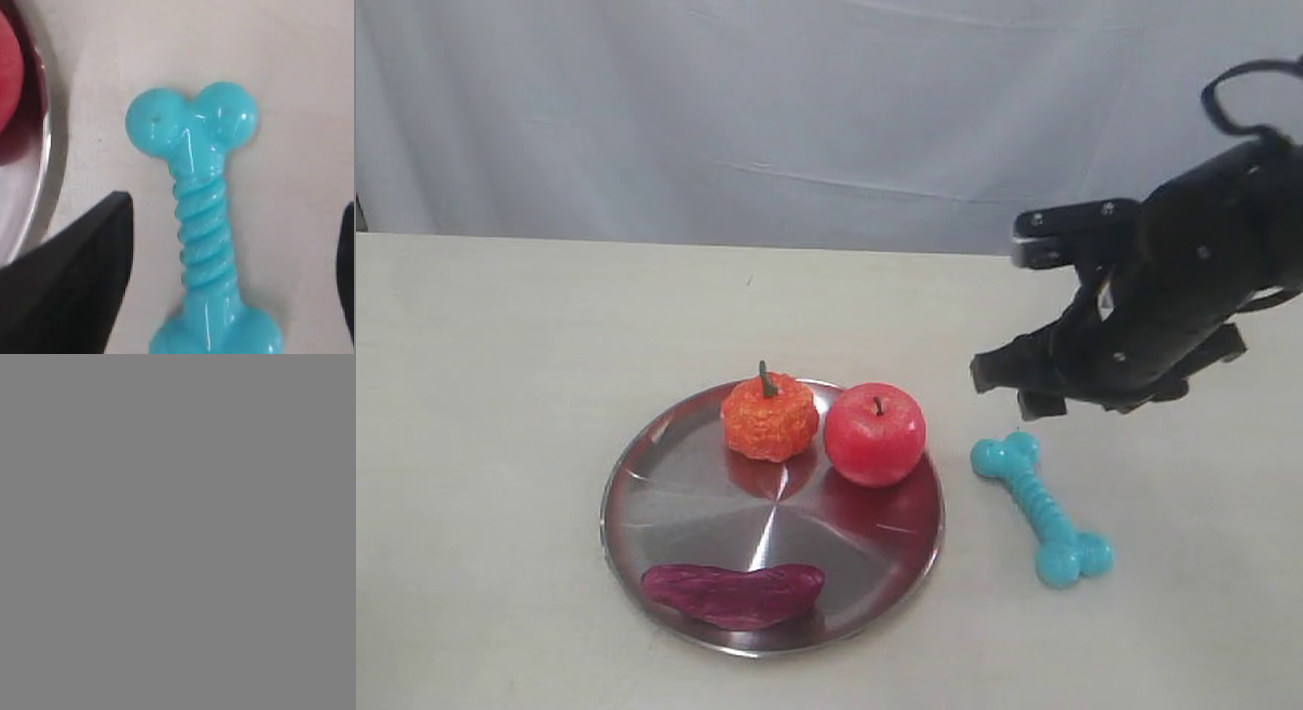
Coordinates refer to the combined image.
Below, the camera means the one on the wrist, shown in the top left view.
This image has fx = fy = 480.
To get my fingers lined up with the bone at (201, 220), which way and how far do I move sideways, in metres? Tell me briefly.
For the bone at (201, 220): 0.012m left.
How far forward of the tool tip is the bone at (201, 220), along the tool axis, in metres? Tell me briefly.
About 0.081m along the axis.
